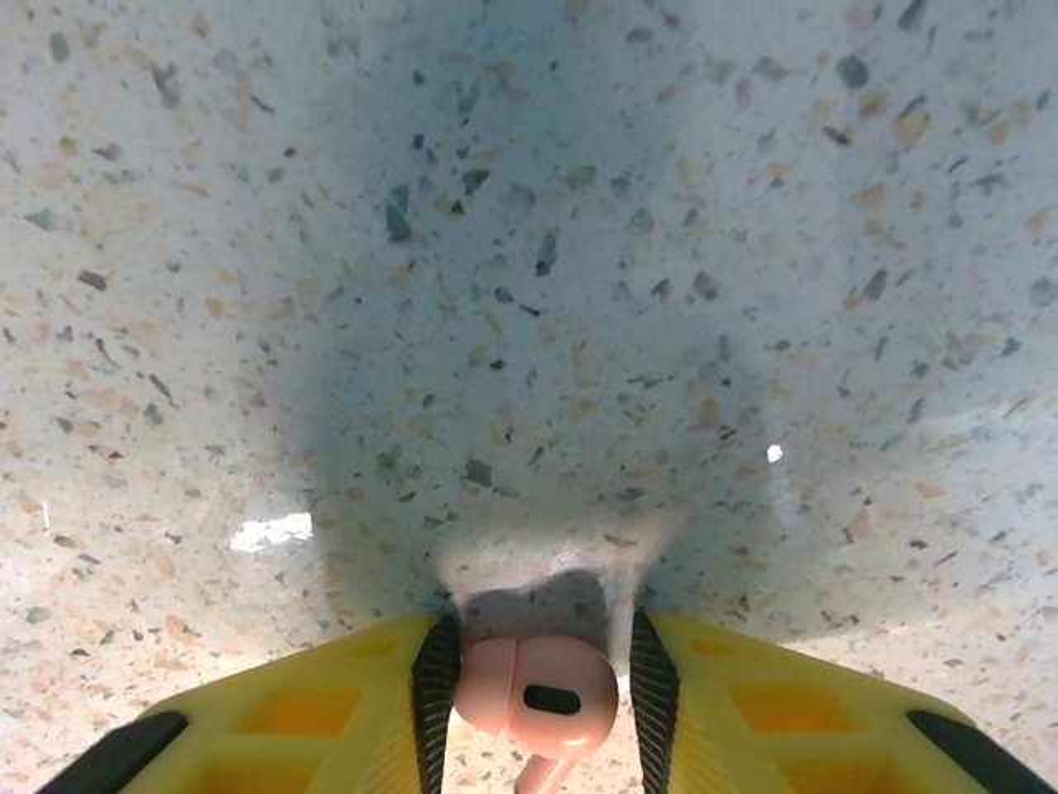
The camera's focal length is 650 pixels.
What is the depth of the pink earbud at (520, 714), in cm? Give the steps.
Real size: about 2.2 cm
Edges: (460, 714), (615, 714)
Size in pixels = 615 - 460 = 155 px
Distance = focal length * real size / size in pixels = 650 * 2.2 / 155 = 9.2 cm
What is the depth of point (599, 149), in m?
0.065
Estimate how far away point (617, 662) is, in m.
0.095
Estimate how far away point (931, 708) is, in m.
0.062
